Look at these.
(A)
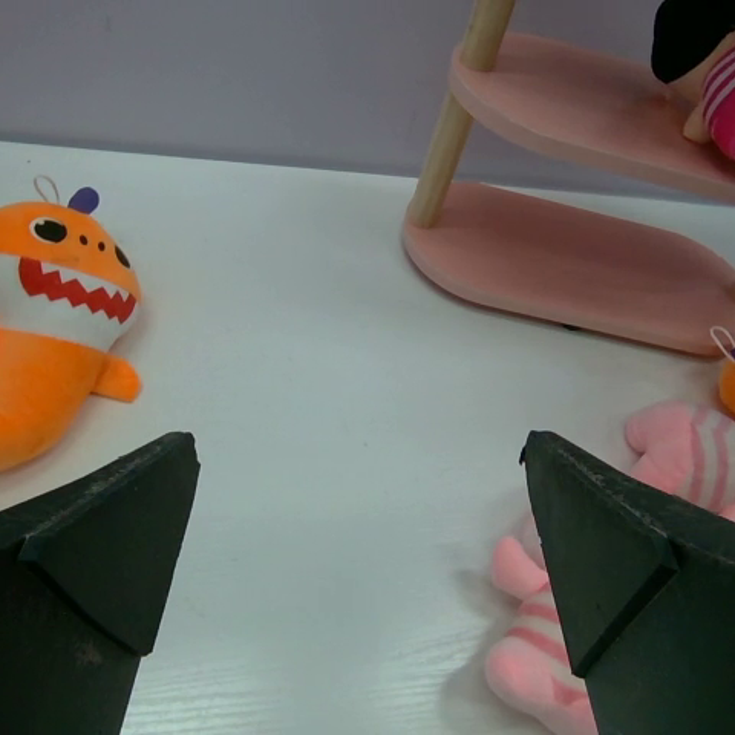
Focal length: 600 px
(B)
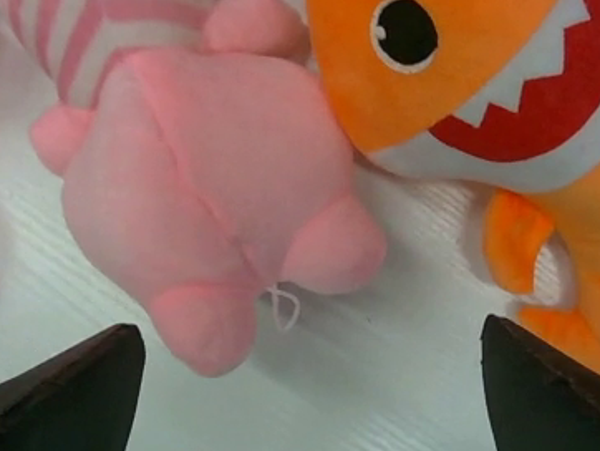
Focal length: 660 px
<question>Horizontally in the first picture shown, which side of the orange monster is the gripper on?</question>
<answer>Right.</answer>
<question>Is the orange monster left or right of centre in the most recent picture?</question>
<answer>Right.</answer>
